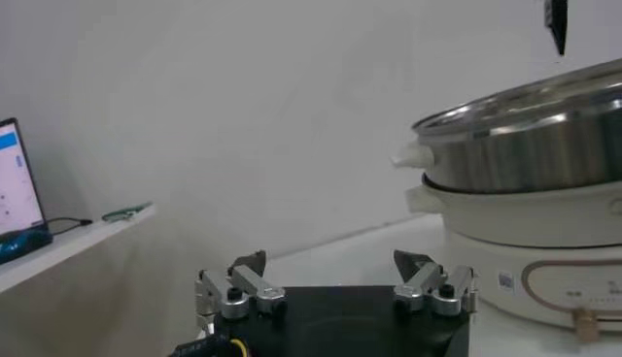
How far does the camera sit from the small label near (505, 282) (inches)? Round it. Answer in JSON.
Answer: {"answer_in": 13}
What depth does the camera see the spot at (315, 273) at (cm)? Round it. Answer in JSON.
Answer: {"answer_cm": 62}
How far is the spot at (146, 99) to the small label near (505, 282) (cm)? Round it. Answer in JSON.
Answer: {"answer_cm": 75}
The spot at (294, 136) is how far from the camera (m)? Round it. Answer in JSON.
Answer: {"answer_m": 0.71}
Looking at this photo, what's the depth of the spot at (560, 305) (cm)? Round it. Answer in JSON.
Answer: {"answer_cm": 29}
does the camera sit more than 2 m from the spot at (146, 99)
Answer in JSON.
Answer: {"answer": false}
